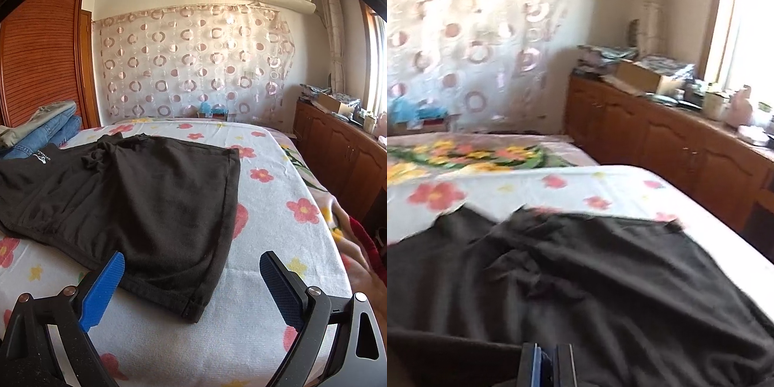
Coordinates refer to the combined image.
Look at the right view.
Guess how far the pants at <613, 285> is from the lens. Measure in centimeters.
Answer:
around 27.4 centimeters
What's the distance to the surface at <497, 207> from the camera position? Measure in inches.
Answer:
around 14.8 inches
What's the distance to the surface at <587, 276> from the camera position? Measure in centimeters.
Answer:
around 28.0 centimeters
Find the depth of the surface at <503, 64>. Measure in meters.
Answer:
around 1.892 meters
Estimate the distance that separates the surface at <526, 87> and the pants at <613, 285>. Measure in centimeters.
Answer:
around 191.4 centimeters
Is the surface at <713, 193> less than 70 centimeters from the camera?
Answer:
no
